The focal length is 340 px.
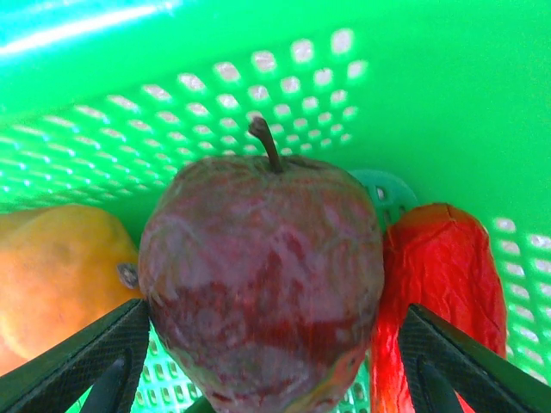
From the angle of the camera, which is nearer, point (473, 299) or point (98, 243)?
point (473, 299)

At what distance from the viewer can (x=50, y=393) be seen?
0.196ft

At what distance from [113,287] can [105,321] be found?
64 millimetres

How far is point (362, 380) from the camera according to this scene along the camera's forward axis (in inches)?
5.84

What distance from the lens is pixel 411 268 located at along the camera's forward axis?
10.1 centimetres

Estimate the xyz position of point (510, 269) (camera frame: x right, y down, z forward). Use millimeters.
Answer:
(94, 26, 133)

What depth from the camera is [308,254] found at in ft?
0.263

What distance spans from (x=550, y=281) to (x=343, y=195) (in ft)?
0.319

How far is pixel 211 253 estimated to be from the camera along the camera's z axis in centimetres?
8.1

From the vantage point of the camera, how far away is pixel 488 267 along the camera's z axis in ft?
0.338

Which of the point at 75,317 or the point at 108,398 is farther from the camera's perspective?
the point at 75,317

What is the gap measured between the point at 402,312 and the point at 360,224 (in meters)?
0.033

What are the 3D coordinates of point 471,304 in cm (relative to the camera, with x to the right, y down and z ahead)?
(5.8, 2.9, 9.8)

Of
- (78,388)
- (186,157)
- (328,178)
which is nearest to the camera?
(78,388)

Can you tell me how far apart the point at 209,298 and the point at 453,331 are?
56 millimetres

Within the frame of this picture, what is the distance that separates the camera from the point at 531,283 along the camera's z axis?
130 mm

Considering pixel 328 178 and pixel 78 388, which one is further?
pixel 328 178

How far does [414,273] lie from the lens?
3.98 inches

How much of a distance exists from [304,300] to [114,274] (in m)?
0.095

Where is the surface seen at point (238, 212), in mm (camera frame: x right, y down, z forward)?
(-9, 2, 83)

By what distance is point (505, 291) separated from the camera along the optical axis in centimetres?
13.7

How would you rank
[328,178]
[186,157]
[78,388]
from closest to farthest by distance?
[78,388], [328,178], [186,157]
